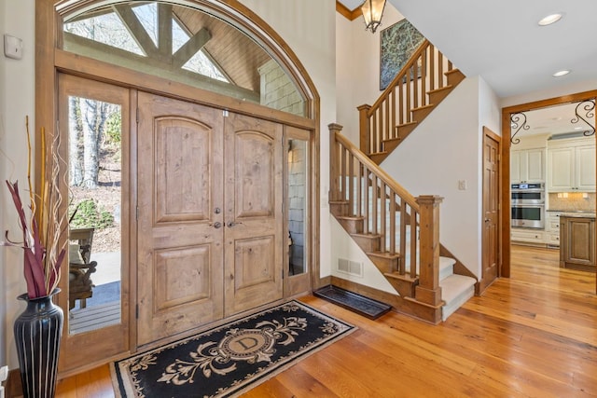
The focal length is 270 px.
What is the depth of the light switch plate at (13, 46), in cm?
157.9
